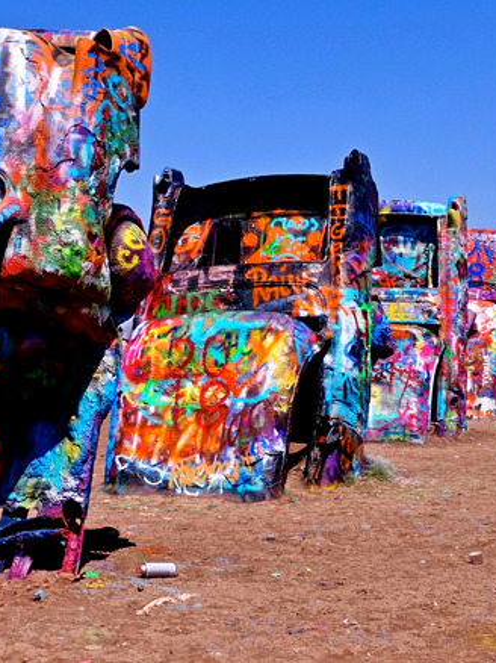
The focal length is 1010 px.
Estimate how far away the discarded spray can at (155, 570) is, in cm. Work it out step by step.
Endpoints: (138, 570), (177, 570)
True size: about 21.0 cm
Size in the image = 177 - 138 = 39 px
Depth = focal length * true size / size in the image = 1010 * 21.0 / 39 = 543.8 cm
